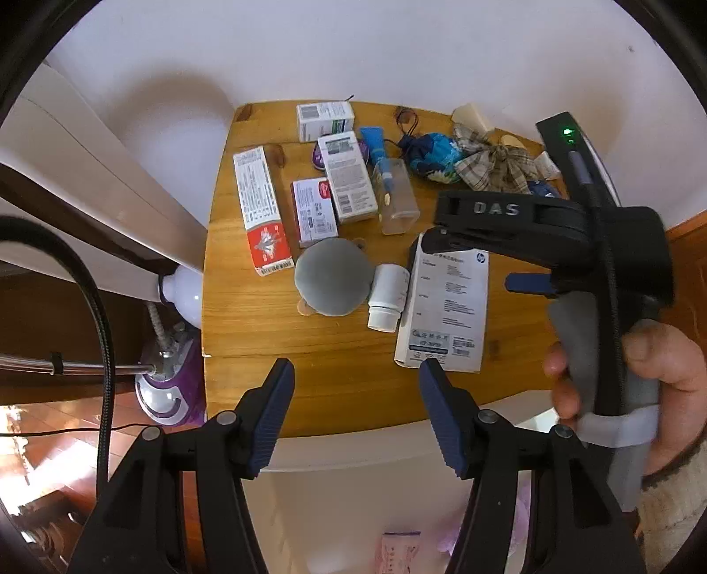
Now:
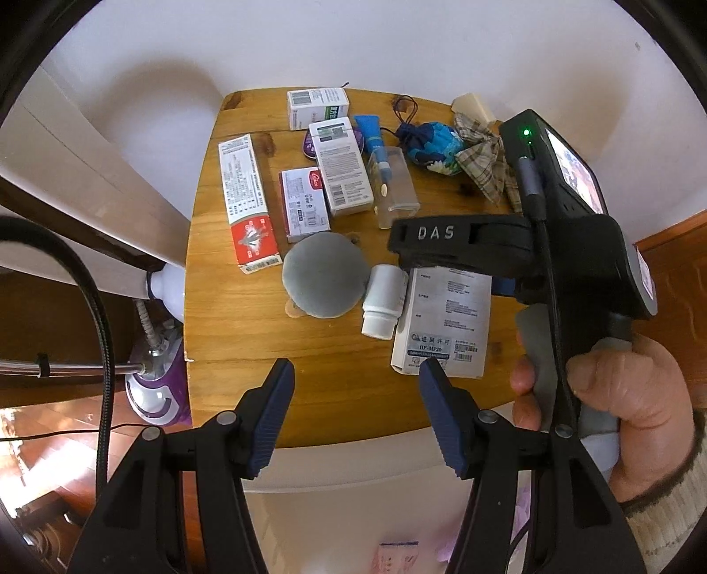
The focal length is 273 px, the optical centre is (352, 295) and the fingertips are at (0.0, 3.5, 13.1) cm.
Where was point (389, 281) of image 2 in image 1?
[393, 279]
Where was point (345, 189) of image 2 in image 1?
[352, 198]
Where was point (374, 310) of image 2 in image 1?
[379, 305]
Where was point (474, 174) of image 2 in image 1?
[472, 182]
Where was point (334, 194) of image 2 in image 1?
[342, 203]
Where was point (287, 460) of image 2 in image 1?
[294, 448]
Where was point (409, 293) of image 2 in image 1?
[410, 293]
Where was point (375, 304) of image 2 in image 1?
[381, 299]
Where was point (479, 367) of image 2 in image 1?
[476, 363]
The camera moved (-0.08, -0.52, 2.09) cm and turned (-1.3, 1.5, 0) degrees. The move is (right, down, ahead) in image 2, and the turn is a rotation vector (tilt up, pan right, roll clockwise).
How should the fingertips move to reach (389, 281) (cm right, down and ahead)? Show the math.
In image 1: (393, 279)
Lens distortion: small
Without the rotation = (393, 279) rotated by (1.3, -1.5, 0) degrees = (386, 273)
Shift in y = 273 - 281 = -8 px, too small to triangulate
Depth by eye ~ 20.6 cm
Right of the camera = (x - centre x) * depth / focal length = (389 - 352) * 20.6 / 273 = 2.8 cm
Down from the camera = (y - centre y) * depth / focal length = (281 - 295) * 20.6 / 273 = -1.1 cm
Offset = (right, down, depth) - fingertips = (2.8, -1.1, 20.6) - (0.0, 3.5, 13.1) = (2.8, -4.6, 7.5) cm
Would the fingertips close on that exact spot? no
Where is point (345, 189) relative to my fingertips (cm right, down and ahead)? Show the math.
In image 1: (352, 198)
Lens distortion: small
Without the rotation = (352, 198) rotated by (1.3, -1.5, 0) degrees = (345, 191)
Shift in y = 191 - 189 = 2 px, too small to triangulate
Depth by eye ~ 21.4 cm
Right of the camera ~ -0.5 cm
Down from the camera ~ -8.8 cm
Offset = (right, down, depth) - fingertips = (-0.5, -8.8, 21.4) - (0.0, 3.5, 13.1) = (-0.5, -12.3, 8.3) cm
Would the fingertips close on that exact spot? no
